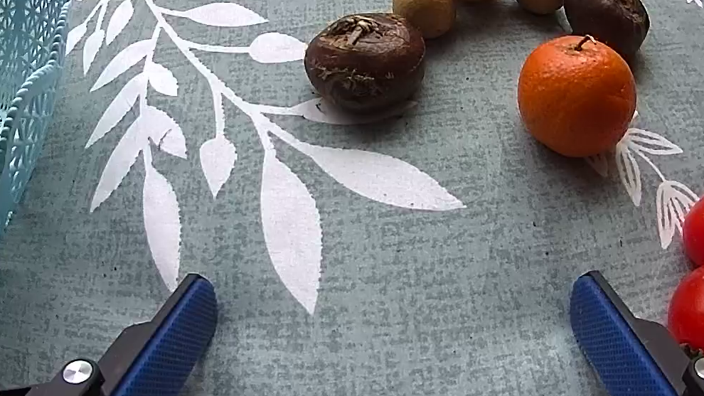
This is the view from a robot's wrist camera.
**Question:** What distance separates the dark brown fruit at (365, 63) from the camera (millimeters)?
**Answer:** 135 mm

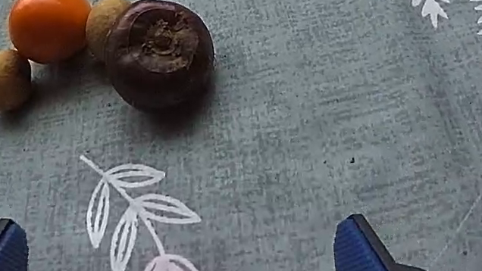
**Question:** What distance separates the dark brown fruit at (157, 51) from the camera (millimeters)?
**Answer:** 172 mm

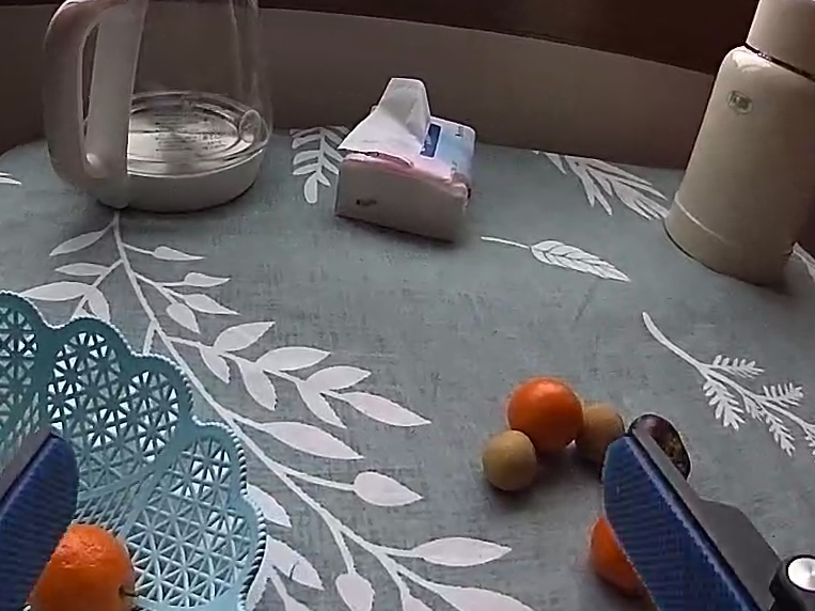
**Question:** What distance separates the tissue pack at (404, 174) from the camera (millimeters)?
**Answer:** 459 mm

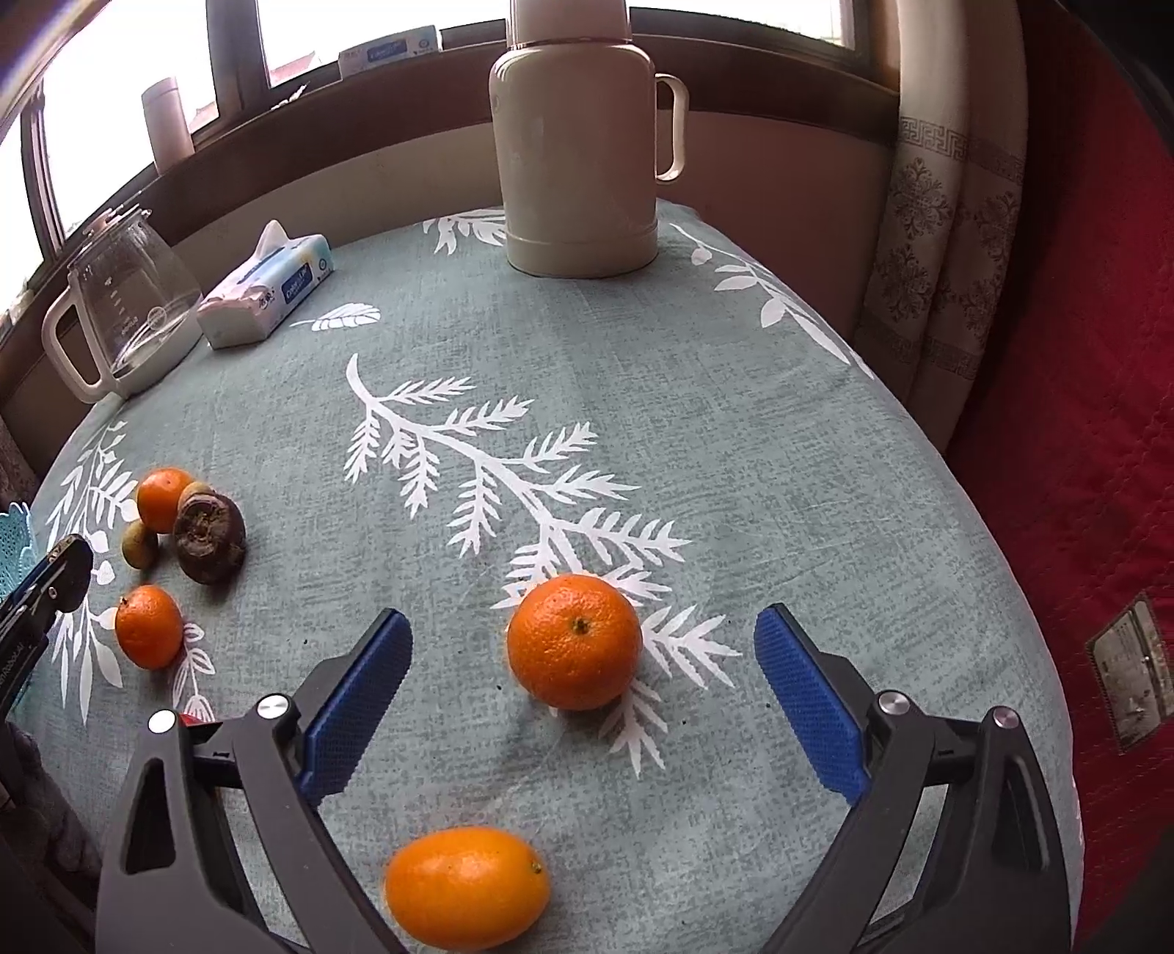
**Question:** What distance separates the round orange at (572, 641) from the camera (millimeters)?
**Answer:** 114 mm

